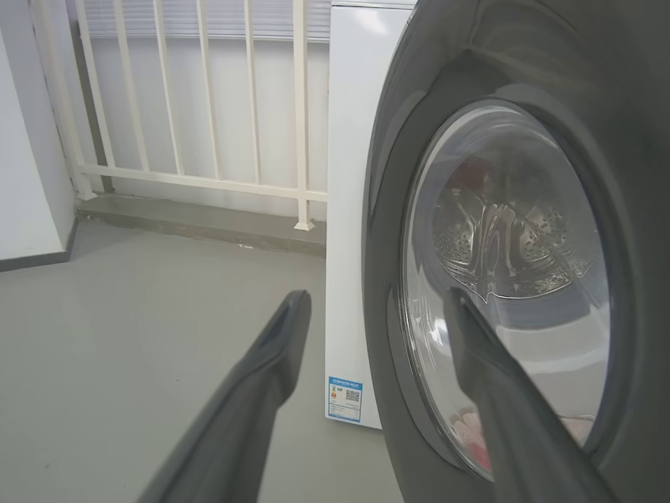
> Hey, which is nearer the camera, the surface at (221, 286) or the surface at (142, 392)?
The surface at (142, 392).
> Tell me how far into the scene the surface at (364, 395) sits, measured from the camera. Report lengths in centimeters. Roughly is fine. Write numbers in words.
Sixty-seven centimetres.
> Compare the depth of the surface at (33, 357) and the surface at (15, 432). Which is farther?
The surface at (33, 357).
